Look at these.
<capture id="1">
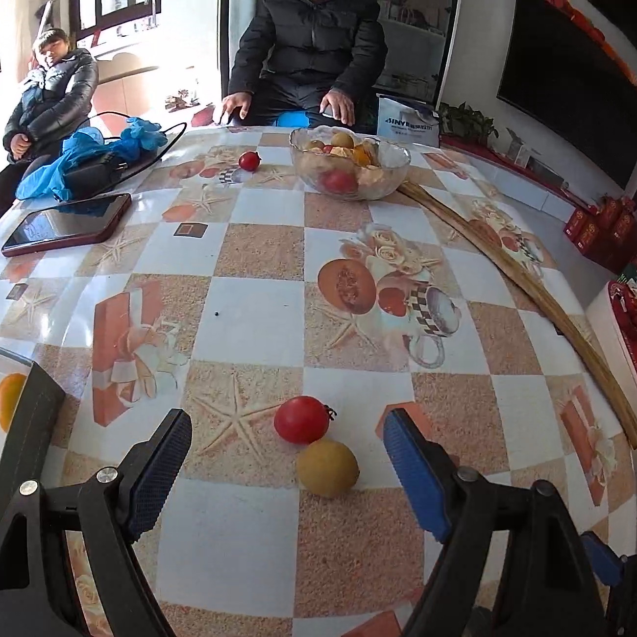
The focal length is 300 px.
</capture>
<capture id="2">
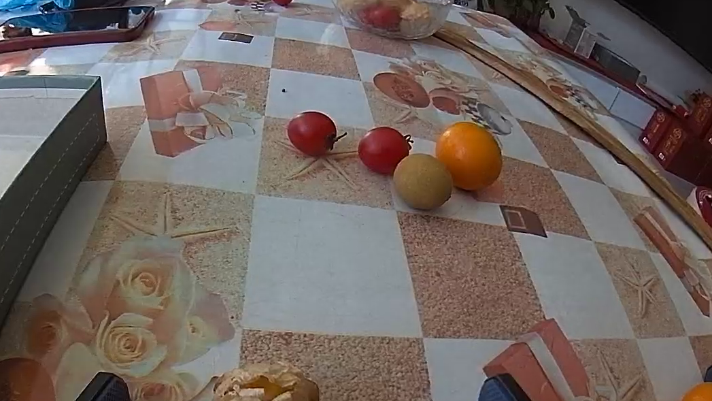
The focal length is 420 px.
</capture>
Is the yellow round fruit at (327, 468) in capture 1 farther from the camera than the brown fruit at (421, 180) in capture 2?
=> no
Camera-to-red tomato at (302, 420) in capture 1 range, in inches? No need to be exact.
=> 5 in
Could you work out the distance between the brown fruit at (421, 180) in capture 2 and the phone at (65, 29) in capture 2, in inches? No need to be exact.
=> 12 in
